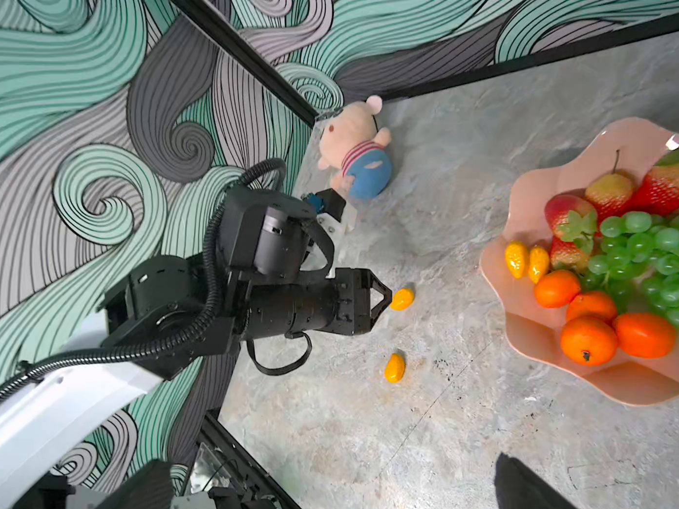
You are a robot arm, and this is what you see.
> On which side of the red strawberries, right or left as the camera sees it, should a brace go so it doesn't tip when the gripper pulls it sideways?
Left.
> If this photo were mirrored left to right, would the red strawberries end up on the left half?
Yes.
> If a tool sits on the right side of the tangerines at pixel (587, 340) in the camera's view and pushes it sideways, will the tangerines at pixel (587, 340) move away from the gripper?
No.
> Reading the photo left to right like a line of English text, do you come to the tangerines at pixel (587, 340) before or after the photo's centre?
After.
